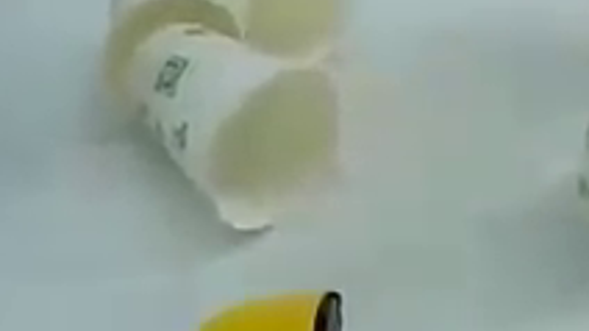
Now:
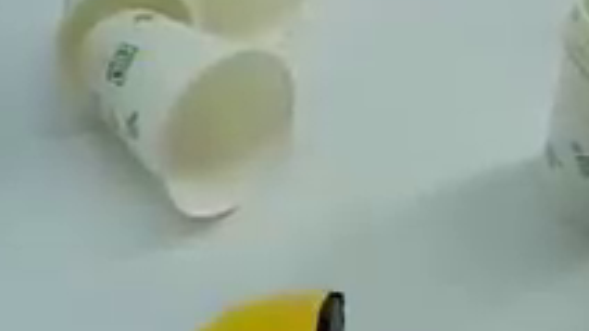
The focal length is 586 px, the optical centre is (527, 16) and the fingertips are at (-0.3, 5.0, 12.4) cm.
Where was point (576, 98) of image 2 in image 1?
out of view
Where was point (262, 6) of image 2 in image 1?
[311, 27]
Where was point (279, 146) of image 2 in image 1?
[324, 164]
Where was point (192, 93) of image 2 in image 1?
[243, 110]
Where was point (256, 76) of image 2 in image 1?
[307, 97]
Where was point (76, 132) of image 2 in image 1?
[119, 140]
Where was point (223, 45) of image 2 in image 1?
[272, 63]
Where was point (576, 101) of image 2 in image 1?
out of view
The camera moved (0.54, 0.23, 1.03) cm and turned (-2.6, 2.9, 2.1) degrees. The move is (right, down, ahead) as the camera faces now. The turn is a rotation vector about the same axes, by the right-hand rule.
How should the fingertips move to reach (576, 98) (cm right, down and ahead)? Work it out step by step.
Same point in image 1: out of view, so can't triangulate
Depth ~ 21.6 cm
Right of the camera = (x - centre x) * depth / focal length = (576 - 527) * 21.6 / 586 = 1.8 cm
Down from the camera = (y - centre y) * depth / focal length = (98 - 16) * 21.6 / 586 = 3.0 cm
Offset = (right, down, depth) - fingertips = (1.8, 3.0, 21.6) - (-0.3, 5.0, 12.4) = (2.1, -2.0, 9.2) cm
Would closing now pinch that exact spot? no
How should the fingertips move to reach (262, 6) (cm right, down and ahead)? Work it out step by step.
Same point in image 1: (311, 27)
Lens distortion: too large to triangulate
Depth ~ 28.3 cm
Right of the camera ~ -13.8 cm
Down from the camera ~ -0.5 cm
Offset = (right, down, depth) - fingertips = (-13.8, -0.5, 28.3) - (-0.3, 5.0, 12.4) = (-13.5, -5.5, 15.9) cm
Would closing now pinch that exact spot? no
